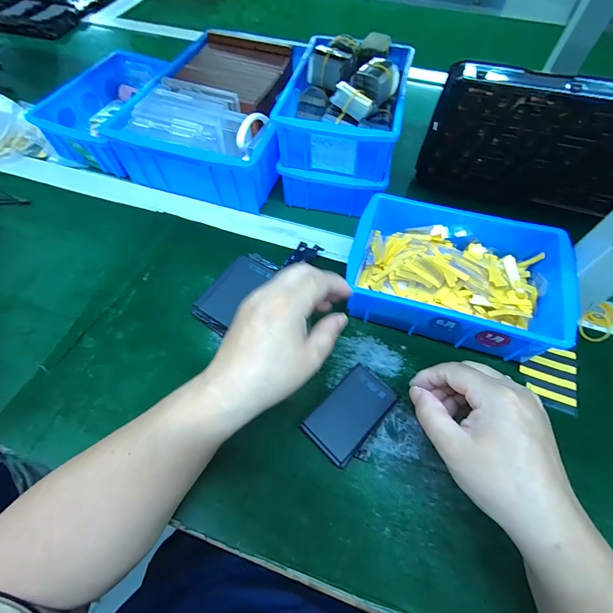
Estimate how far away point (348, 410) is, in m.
0.290
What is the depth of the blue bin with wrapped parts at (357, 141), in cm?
39.3
